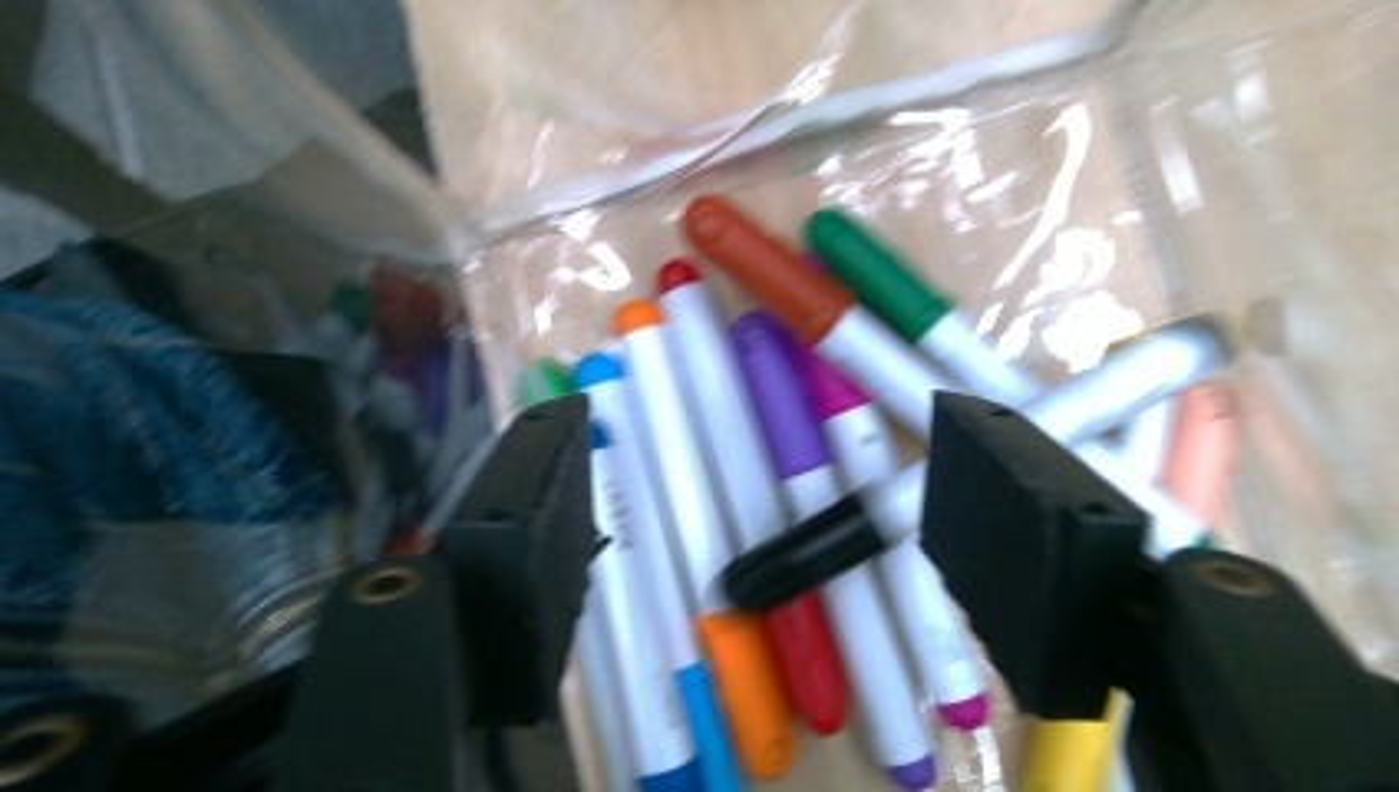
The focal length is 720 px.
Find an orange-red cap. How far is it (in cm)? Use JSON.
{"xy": [800, 292], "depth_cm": 18.5}
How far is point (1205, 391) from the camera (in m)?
0.198
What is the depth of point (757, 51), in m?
0.221
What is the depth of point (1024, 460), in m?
0.082
